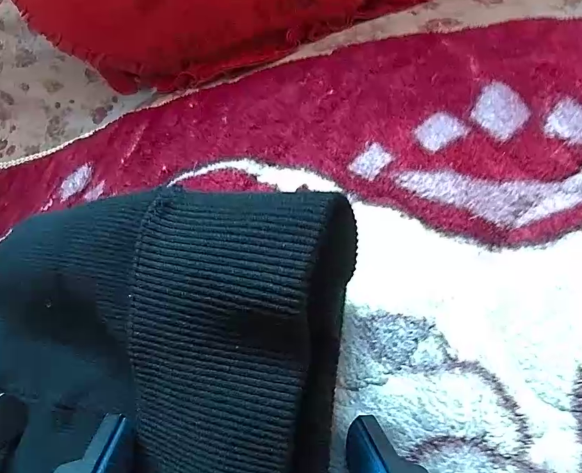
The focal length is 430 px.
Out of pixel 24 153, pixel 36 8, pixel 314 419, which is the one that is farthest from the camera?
pixel 24 153

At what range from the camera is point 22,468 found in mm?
125

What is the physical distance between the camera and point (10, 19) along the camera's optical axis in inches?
16.42

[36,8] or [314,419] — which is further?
[36,8]

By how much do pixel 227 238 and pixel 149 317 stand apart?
2.9 centimetres

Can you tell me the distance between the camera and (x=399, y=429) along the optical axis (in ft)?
0.38

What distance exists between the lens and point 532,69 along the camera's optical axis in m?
0.15

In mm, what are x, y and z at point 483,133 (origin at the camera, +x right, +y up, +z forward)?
(74, 42, 151)

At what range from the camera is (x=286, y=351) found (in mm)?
93

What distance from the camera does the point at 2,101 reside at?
487 mm

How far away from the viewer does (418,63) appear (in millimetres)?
191

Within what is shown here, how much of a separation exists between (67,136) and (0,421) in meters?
0.43

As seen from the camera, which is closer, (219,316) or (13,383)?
(219,316)

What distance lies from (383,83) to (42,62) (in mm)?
452

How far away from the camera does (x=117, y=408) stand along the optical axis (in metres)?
0.11

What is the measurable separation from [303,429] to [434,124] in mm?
129

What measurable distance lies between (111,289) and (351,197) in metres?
0.10

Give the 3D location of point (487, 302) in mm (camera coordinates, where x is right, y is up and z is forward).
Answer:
(61, -18, 121)

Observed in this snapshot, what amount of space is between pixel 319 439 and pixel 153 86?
1.280ft

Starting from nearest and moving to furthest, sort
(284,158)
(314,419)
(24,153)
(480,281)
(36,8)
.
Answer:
(314,419) → (480,281) → (284,158) → (36,8) → (24,153)

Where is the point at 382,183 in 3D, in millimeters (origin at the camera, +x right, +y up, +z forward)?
(35, 21, 161)

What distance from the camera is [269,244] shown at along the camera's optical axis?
9.6cm

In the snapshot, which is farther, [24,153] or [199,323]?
[24,153]
